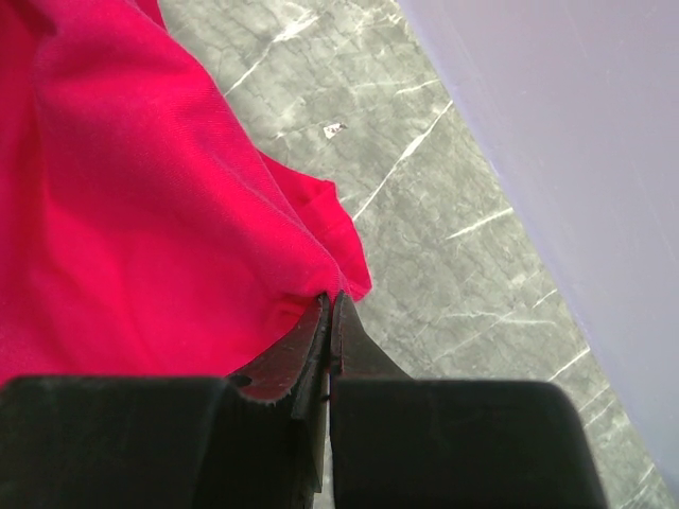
- Which is further into the scene, pixel <178, 199> or pixel <422, 472>? Reply in plain English.
- The farther one is pixel <178, 199>.
- Tell me which of pixel <172, 205> and pixel <584, 228> is more distant from the lens. Reply in plain English.
- I think pixel <584, 228>.
- distance pixel <178, 199> and pixel <422, 472>
No need to be exact. Reply in plain English.
- roughly 14 cm
- Work out how far pixel <441, 478> is from the camera's viewpoint. No need to be exact. Reply in plain English.
- About 3 cm.
- Which is nearer to the camera, would you say: pixel <307, 316> or pixel <240, 105>? Reply in plain English.
- I'd say pixel <307, 316>.
- Say how far pixel <240, 105> is from pixel <307, 316>. No need to be exact. Reply in plain English.
- 15 cm or so.
- Work out how far pixel <441, 478> is from pixel <172, 205>. No need to be exact. Reply in plain English.
- Around 15 cm.
